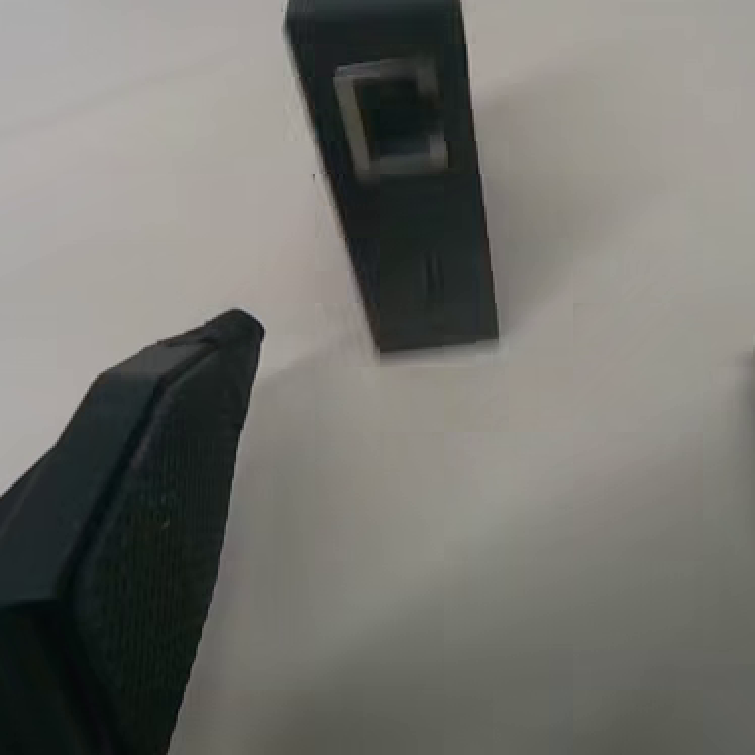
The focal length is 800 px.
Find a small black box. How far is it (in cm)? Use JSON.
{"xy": [374, 9], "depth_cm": 8.6}
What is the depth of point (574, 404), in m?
0.108
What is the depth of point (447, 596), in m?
0.091
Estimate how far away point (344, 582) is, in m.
0.093
